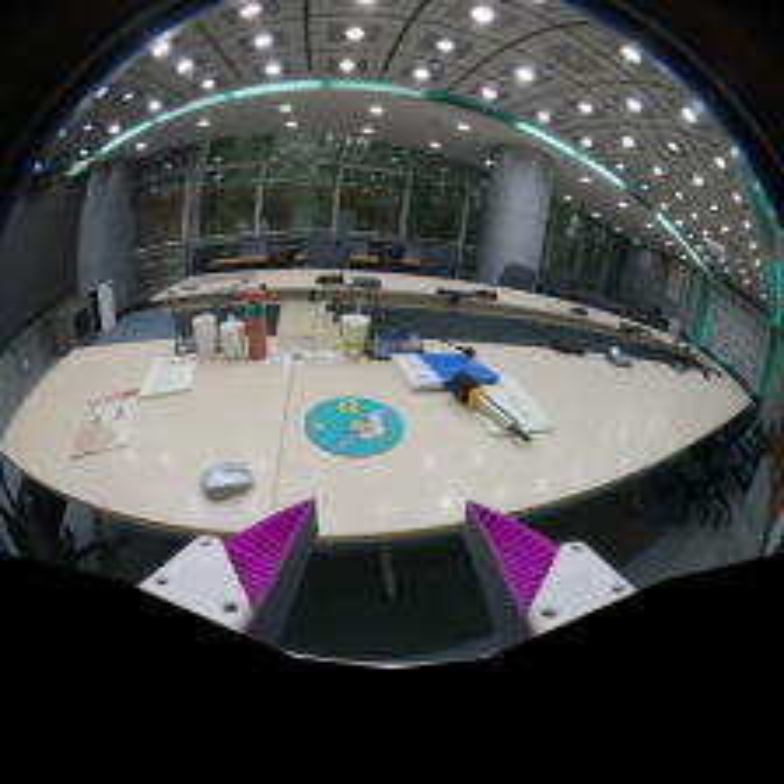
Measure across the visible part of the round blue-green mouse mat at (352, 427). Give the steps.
Actual size ≈ 21.2 cm
Edge pixels: (306, 427), (400, 427)
Size in the image = 400 - 306 = 94 px
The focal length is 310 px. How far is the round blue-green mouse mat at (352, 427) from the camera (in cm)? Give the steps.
Depth = focal length · actual size / size in the image = 310 · 21.2 / 94 = 69.9 cm
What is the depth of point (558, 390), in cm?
97.9
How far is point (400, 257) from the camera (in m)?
3.26
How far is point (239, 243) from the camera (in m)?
4.39
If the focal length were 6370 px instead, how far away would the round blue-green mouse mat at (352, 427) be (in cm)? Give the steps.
Depth = focal length · actual size / size in the image = 6370 · 21.2 / 94 = 1436.6 cm
